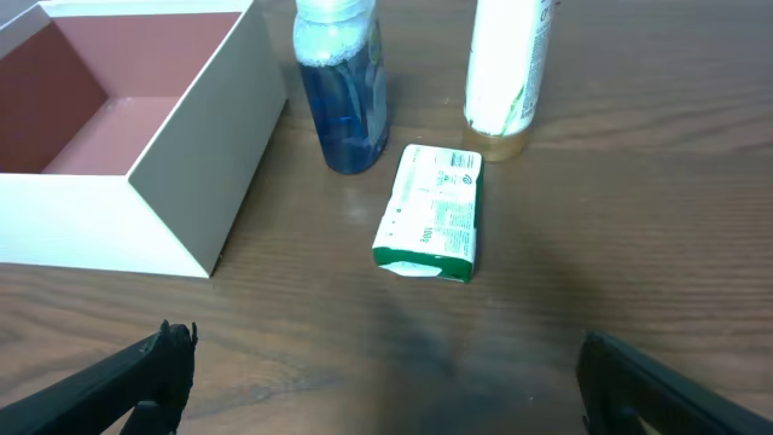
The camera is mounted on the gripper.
claw alignment to the bottle near (336,32) (millimeters)	left 27; up 74
TCP approach distance the bottle near (336,32) (millimeters)	166
